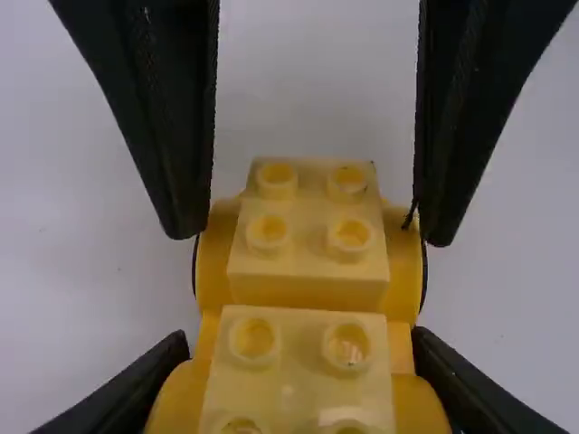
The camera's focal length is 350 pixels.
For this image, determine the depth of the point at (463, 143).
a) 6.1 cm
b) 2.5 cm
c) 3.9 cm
a
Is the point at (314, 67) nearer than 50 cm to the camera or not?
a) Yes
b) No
a
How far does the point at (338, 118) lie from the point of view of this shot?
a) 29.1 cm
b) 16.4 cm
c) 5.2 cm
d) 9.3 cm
b
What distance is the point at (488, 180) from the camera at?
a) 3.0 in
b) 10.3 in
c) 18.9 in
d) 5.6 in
d
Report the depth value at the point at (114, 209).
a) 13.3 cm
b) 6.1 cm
a
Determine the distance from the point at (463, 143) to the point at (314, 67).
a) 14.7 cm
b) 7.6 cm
a
